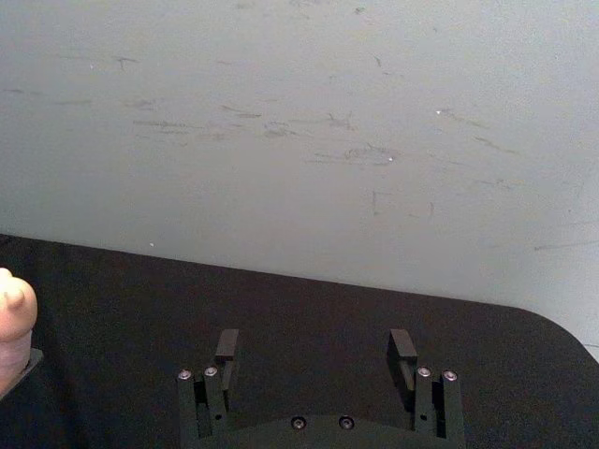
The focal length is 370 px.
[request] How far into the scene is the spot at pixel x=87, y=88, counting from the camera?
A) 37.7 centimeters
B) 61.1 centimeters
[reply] A) 37.7 centimeters
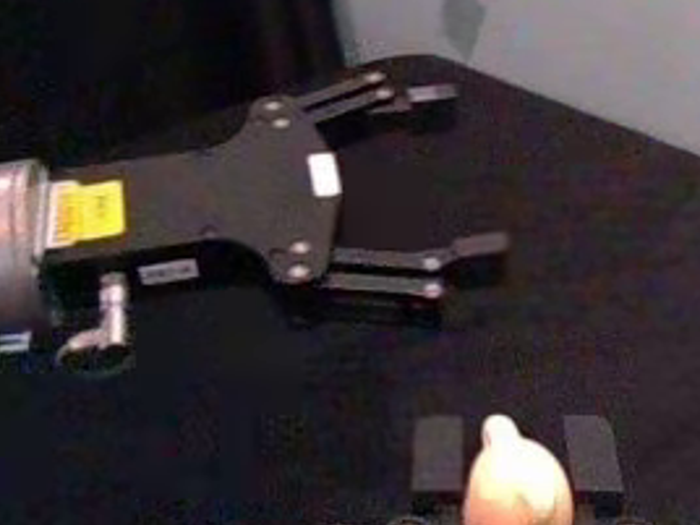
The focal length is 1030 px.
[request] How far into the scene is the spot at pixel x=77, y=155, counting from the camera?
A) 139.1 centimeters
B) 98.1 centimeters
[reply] B) 98.1 centimeters
